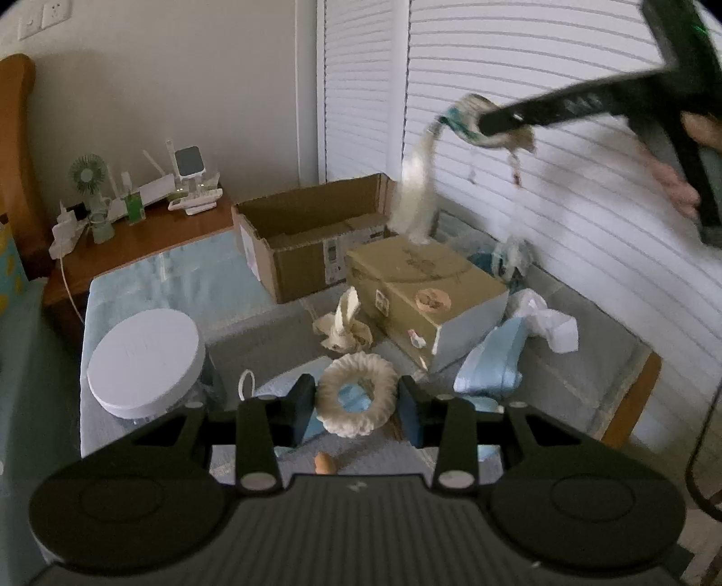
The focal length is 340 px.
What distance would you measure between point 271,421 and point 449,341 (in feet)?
0.638

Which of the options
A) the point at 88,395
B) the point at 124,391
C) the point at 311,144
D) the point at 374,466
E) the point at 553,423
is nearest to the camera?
the point at 553,423

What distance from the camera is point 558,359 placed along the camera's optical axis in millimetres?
289

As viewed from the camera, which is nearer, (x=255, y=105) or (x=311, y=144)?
(x=255, y=105)

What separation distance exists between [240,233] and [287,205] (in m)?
0.077

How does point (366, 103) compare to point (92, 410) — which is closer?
point (92, 410)

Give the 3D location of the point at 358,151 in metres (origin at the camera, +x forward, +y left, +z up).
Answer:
(0.819, -0.002, 0.395)

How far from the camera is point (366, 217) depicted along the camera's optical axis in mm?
502

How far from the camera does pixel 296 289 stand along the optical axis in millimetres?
352

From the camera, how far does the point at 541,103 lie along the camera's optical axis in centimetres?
14.1

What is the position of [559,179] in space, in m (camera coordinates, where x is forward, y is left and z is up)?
(0.362, -0.265, 0.161)

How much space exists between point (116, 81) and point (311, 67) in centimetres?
58.3

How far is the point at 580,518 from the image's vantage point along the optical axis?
0.041 metres

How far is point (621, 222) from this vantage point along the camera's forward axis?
0.302 metres

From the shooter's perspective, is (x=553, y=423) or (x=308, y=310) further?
(x=308, y=310)

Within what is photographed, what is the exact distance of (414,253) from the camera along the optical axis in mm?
322

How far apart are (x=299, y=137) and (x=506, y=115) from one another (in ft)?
3.092

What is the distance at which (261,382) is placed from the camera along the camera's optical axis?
275 millimetres

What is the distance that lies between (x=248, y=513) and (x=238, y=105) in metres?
1.041

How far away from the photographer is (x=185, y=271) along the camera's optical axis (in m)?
0.402

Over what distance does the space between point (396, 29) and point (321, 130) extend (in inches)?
20.02

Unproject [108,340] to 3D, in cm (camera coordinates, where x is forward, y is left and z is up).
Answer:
(21.1, 19.6, -3.0)

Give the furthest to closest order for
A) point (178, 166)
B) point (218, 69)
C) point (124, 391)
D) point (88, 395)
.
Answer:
point (218, 69)
point (178, 166)
point (88, 395)
point (124, 391)
